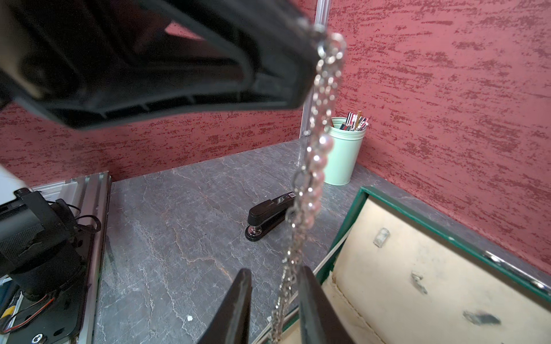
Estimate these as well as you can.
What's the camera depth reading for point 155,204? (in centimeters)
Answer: ~45.8 cm
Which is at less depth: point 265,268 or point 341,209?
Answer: point 265,268
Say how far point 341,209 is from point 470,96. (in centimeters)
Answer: ~36.3 cm
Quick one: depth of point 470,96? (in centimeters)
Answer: ~42.2 cm
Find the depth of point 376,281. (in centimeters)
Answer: ~20.9 cm
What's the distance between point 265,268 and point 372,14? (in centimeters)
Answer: ~67.9 cm
